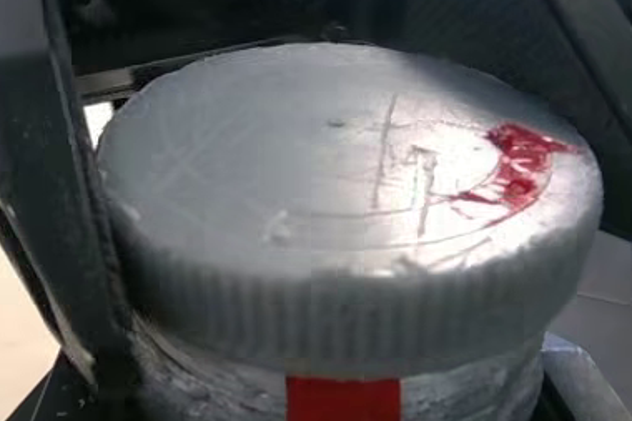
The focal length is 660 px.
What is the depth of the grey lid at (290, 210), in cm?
5.8
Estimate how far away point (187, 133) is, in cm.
6.5
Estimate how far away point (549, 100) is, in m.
0.07
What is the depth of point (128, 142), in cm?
6.5
